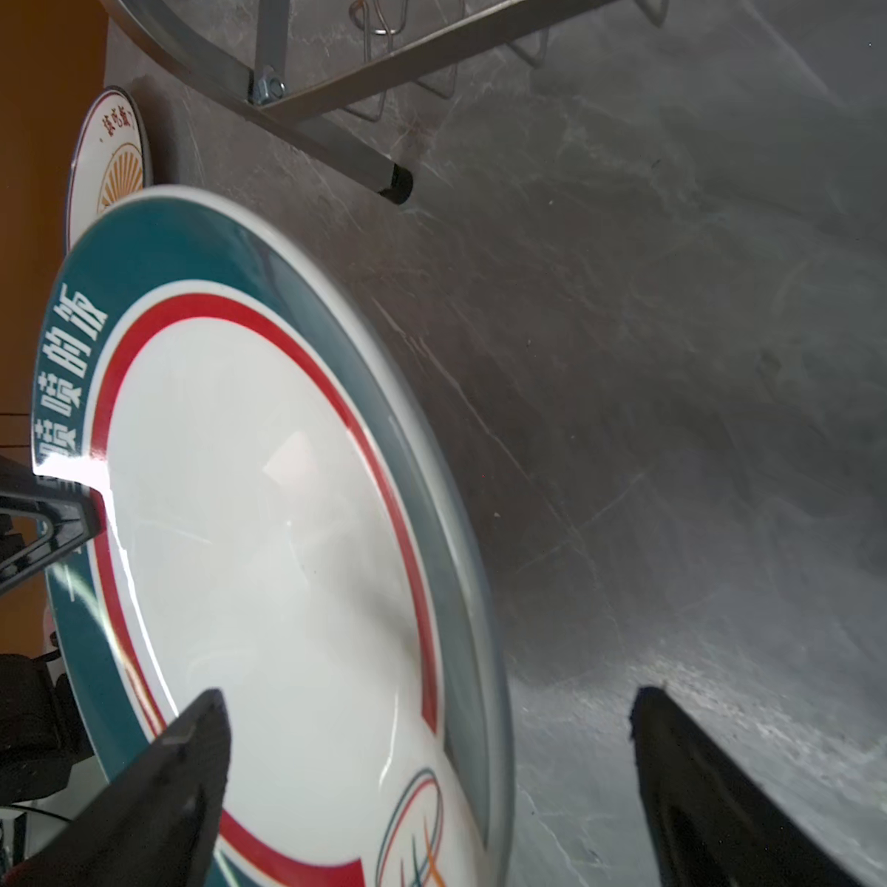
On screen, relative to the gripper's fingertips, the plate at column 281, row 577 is higher.
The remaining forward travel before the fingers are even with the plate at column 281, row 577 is 2 inches.
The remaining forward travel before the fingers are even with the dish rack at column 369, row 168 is 8 inches.
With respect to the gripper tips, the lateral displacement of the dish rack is 1 inch left.
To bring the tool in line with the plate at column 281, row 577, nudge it left.
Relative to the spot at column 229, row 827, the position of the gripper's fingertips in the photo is higher.
